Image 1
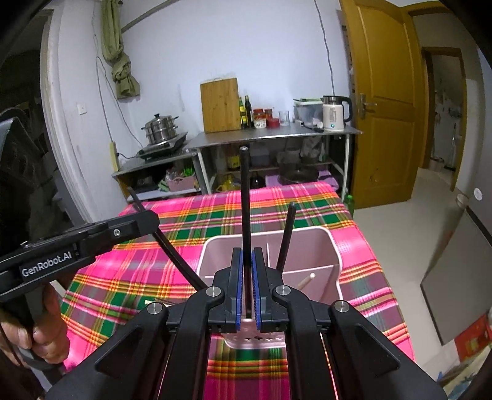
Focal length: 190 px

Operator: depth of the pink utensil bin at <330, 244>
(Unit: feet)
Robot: 0.6
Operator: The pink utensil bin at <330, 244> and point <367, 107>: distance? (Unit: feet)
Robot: 4.5
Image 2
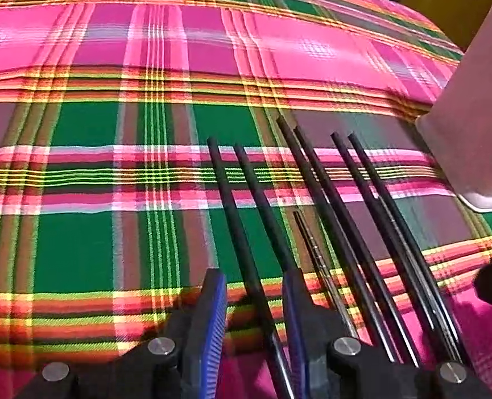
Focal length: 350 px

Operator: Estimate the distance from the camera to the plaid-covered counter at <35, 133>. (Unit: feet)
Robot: 0.5
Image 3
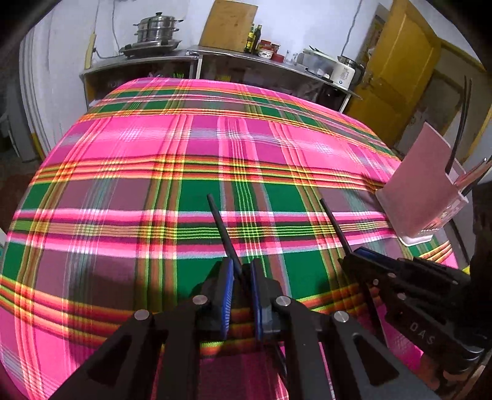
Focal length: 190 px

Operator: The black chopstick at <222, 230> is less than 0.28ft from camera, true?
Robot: nope
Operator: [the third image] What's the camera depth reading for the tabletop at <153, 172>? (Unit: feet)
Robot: 0.5
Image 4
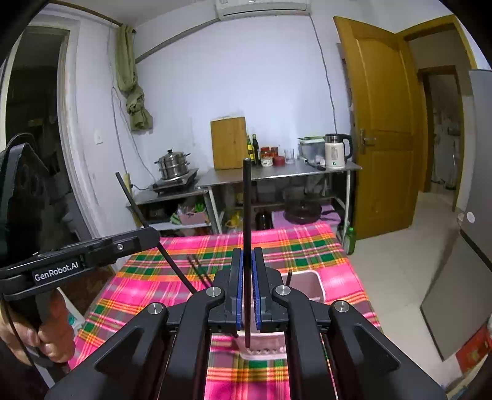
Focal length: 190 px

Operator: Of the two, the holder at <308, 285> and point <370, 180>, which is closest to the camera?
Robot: holder at <308, 285>
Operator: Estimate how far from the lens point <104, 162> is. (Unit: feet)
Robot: 3.7
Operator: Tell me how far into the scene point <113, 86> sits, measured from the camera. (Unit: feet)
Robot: 3.6
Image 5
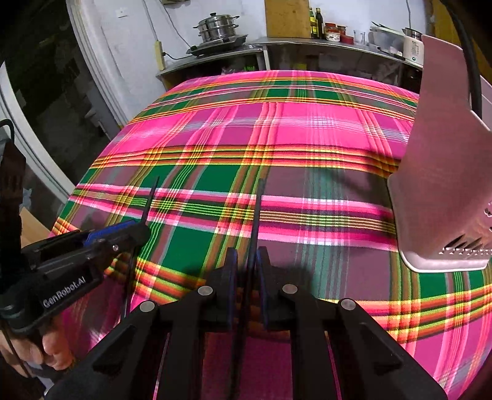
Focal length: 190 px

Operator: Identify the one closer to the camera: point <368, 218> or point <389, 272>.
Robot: point <389, 272>
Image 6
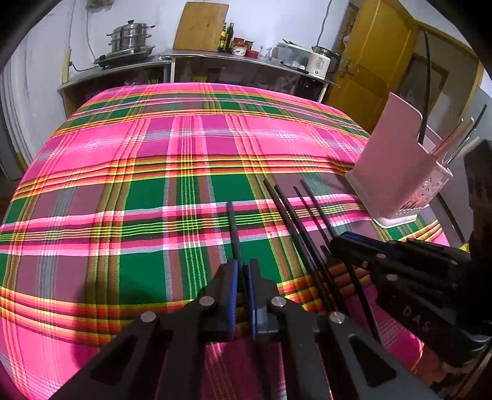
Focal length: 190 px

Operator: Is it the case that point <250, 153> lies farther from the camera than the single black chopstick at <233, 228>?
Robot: yep
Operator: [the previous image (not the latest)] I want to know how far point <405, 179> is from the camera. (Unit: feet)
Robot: 0.4
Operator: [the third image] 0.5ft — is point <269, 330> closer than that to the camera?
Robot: yep
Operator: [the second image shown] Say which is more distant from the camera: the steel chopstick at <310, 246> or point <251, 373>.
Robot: steel chopstick at <310, 246>
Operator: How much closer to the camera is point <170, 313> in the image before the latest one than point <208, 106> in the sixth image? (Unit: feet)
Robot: 0.7
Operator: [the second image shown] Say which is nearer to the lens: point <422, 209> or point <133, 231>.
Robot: point <133, 231>
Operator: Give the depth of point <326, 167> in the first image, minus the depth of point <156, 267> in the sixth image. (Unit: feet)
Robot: 4.5
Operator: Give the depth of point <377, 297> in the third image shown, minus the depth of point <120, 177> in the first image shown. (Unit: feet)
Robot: -3.8
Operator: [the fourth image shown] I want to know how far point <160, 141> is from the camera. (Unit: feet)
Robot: 5.4
